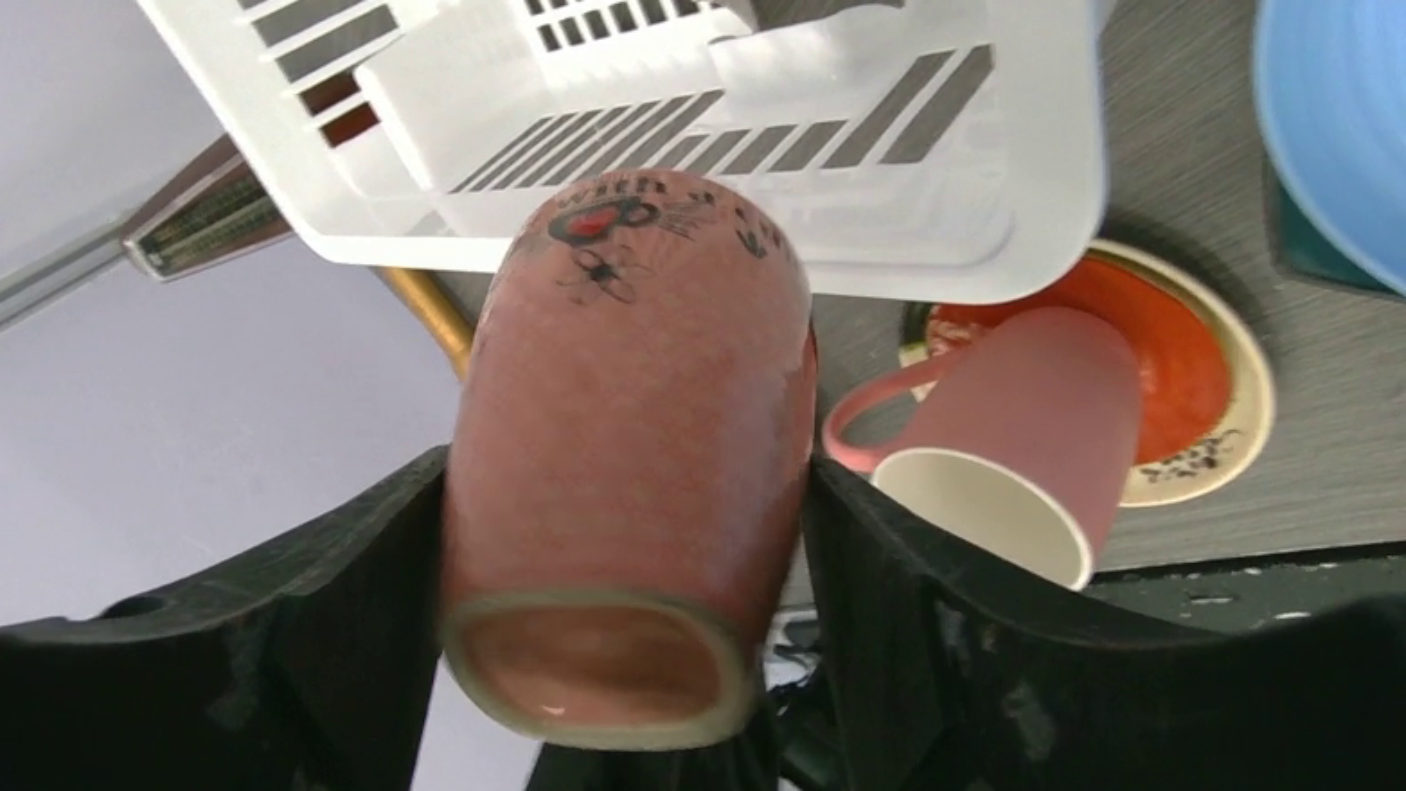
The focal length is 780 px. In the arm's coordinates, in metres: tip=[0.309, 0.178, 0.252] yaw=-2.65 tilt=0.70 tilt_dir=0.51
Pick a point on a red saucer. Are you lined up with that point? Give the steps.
Red saucer: at (1185, 373)
Going straight down, the gripper lands at: (896, 209)
Error right in the image: about 0.091 m
Error up in the image: about -0.107 m
Image right, in the arm's axes = (cos(yaw), sin(yaw)) = (cos(-2.65), sin(-2.65)) = (-0.882, -0.472)
Image up, in the arm's axes = (-sin(yaw), cos(yaw)) = (0.472, -0.882)
Move = error right * image right + error up * image up = 0.091 * (-0.882, -0.472) + (-0.107) * (0.472, -0.882) = (-0.131, 0.051) m
New position = tip + move = (0.309, 0.178) + (-0.131, 0.051) = (0.178, 0.229) m
Distance to move = sqrt((-0.131)^2 + 0.051^2) = 0.141 m
Lined up (within 0.02 m)? 0.141 >= 0.02, so no
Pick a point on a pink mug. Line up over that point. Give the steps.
Pink mug: at (1005, 461)
Going straight down, the gripper lands at: (896, 209)
Error right in the image: about 0.054 m
Error up in the image: about -0.091 m
Image right, in the arm's axes = (cos(yaw), sin(yaw)) = (cos(-2.65), sin(-2.65)) = (-0.882, -0.472)
Image up, in the arm's axes = (-sin(yaw), cos(yaw)) = (0.472, -0.882)
Move = error right * image right + error up * image up = 0.054 * (-0.882, -0.472) + (-0.091) * (0.472, -0.882) = (-0.091, 0.055) m
New position = tip + move = (0.309, 0.178) + (-0.091, 0.055) = (0.218, 0.233) m
Distance to move = sqrt((-0.091)^2 + 0.055^2) = 0.106 m
Lined up to begin with (within 0.02 m)? 0.106 >= 0.02, so no
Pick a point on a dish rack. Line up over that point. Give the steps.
Dish rack: at (428, 83)
Going straight down, the gripper lands at: (896, 209)
Error right in the image: about -0.273 m
Error up in the image: about -0.089 m (measured parallel to the ground, though from here the point appears above the landing spot)
Image right, in the arm's axes = (cos(yaw), sin(yaw)) = (cos(-2.65), sin(-2.65)) = (-0.882, -0.472)
Image up, in the arm's axes = (-sin(yaw), cos(yaw)) = (0.472, -0.882)
Move = error right * image right + error up * image up = -0.273 * (-0.882, -0.472) + (-0.089) * (0.472, -0.882) = (0.199, 0.207) m
New position = tip + move = (0.309, 0.178) + (0.199, 0.207) = (0.508, 0.385) m
Distance to move = sqrt(0.199^2 + 0.207^2) = 0.287 m
Lined up to begin with (within 0.02 m)? 0.287 >= 0.02, so no
